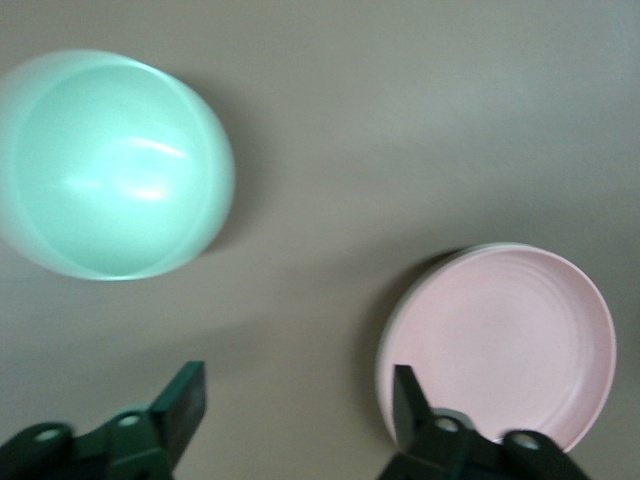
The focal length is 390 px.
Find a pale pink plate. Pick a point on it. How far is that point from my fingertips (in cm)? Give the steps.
Where the fingertips would meet: pixel (298, 390), depth ~ 16.4 cm
Pale pink plate: pixel (503, 332), depth ~ 31.7 cm
Ahead = object depth - fingertip depth = 31.7 - 16.4 = 15.3 cm
Right of the fingertips ~ 15.9 cm
Down from the fingertips ~ 1.0 cm
Straight-line distance = sqrt(ahead**2 + right**2 + down**2) = sqrt(15.3**2 + 15.9**2 + 1.0**2) = 22.1 cm
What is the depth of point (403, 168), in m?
0.30
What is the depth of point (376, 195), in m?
0.30
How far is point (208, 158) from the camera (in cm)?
25.5
